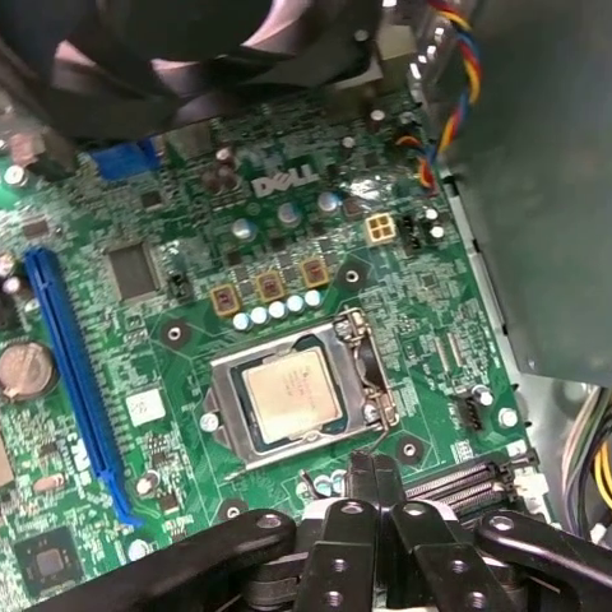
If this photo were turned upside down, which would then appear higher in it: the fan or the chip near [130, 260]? the chip
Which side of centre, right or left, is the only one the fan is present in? left
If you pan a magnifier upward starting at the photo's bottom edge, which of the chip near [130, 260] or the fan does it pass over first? the chip
